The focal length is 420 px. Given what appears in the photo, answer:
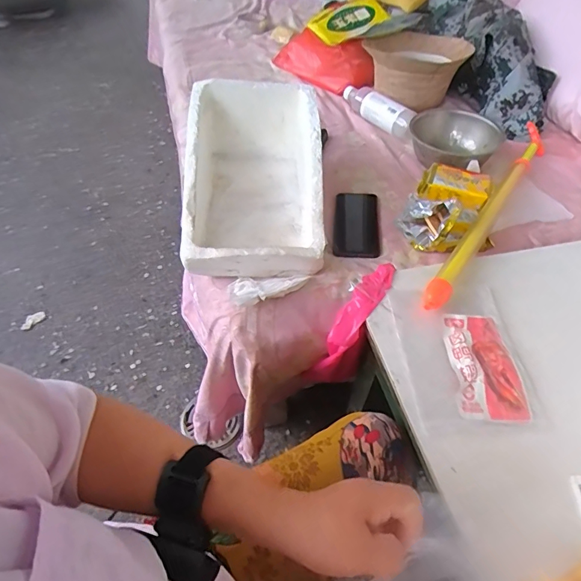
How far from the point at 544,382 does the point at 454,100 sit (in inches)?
33.43

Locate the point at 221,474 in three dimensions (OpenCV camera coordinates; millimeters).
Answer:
(-51, 136, 307)

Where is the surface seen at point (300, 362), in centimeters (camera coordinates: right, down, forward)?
(1.5, 11.0, 63.4)

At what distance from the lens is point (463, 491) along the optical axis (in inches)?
16.10

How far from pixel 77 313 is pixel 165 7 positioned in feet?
4.061

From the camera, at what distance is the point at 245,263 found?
620mm

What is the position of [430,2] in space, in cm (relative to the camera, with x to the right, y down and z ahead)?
(36.1, -73.9, 106.9)

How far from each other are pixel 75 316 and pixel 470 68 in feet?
3.862

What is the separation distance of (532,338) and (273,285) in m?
0.345

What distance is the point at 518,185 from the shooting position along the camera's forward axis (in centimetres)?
75.0

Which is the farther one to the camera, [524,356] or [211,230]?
[211,230]

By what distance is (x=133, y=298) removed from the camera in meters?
1.142

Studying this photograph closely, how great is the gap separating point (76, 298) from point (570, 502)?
115.2 cm

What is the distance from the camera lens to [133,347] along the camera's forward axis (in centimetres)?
104.8

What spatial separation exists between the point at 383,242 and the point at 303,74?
28.46 inches

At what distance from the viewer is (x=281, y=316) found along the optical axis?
0.602 meters

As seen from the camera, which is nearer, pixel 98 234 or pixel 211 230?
pixel 211 230

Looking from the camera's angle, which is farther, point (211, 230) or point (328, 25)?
point (328, 25)

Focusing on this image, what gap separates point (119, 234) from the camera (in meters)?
1.323

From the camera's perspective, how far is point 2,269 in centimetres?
121.8

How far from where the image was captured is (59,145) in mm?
1666

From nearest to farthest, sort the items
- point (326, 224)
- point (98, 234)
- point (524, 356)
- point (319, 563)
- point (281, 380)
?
point (319, 563), point (524, 356), point (281, 380), point (326, 224), point (98, 234)

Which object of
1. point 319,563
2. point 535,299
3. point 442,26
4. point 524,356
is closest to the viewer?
point 319,563
